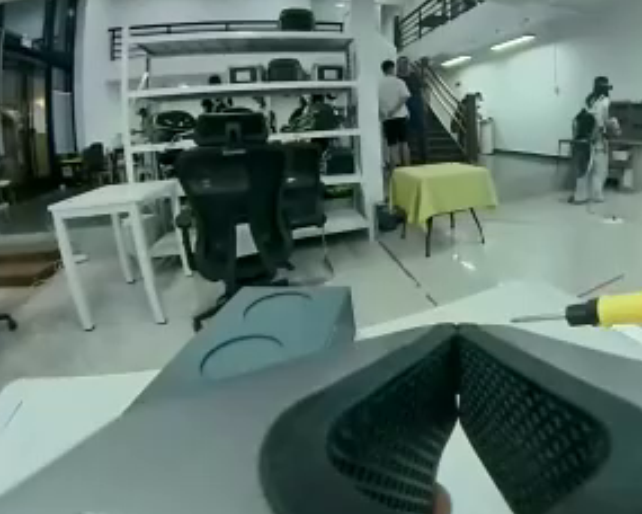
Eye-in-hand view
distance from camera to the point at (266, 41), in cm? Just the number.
260.2
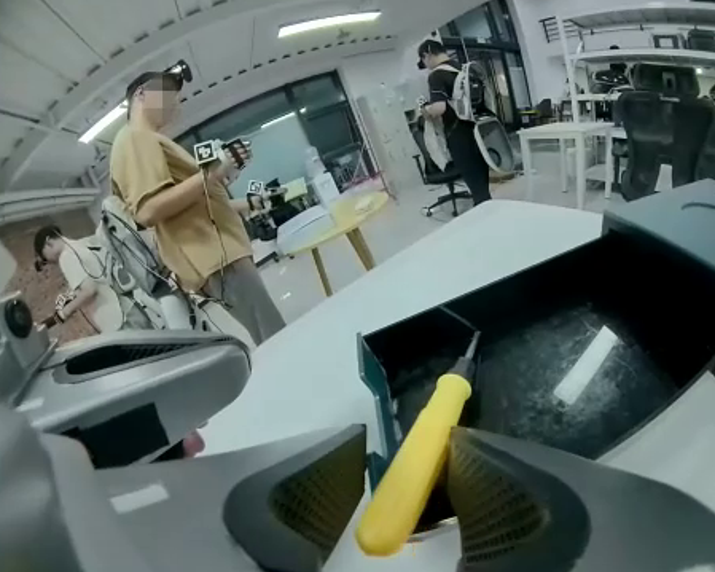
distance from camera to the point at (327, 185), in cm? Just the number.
384.8
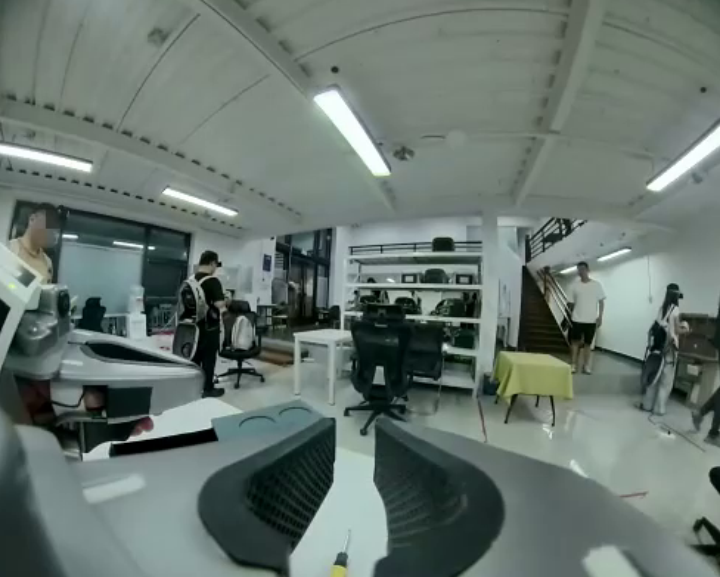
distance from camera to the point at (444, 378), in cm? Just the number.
276.6
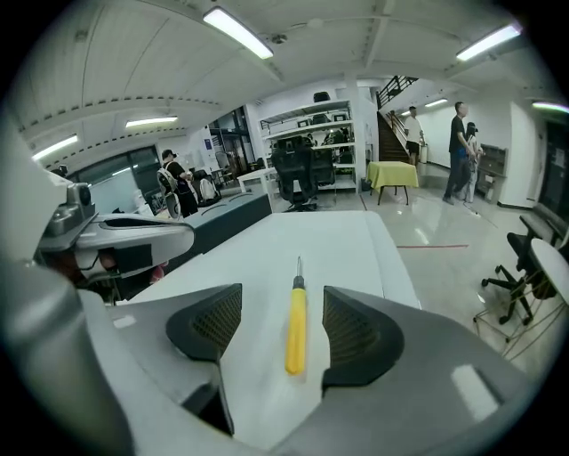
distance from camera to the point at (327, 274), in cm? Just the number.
19.4
